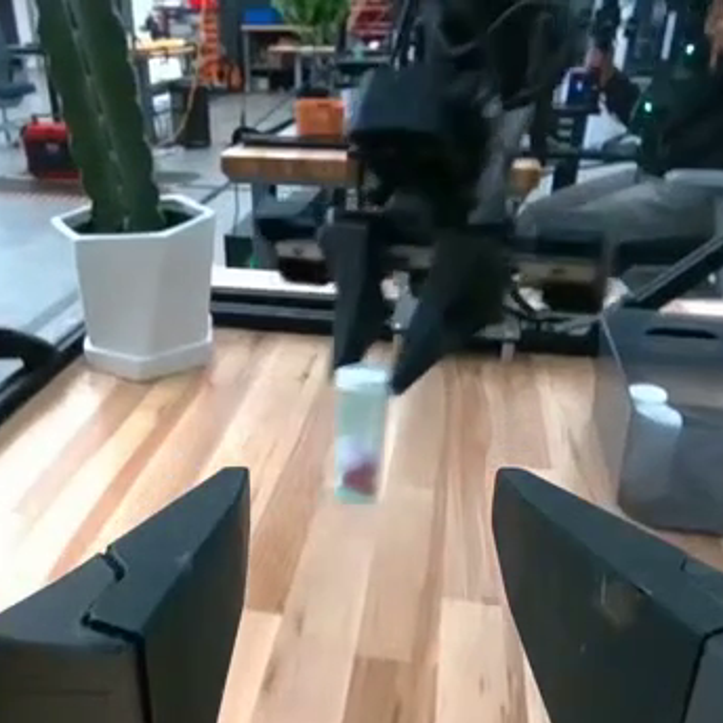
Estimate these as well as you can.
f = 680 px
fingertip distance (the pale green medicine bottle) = 20.8 centimeters
